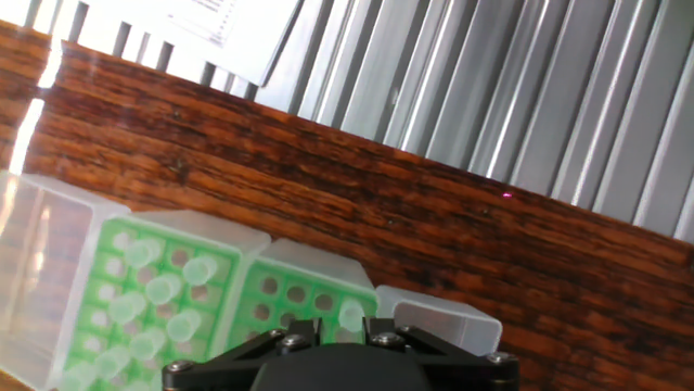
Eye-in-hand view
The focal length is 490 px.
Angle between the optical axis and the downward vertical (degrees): 2 deg
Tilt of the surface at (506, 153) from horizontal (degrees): 1 deg
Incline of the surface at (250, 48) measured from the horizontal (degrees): 1 deg
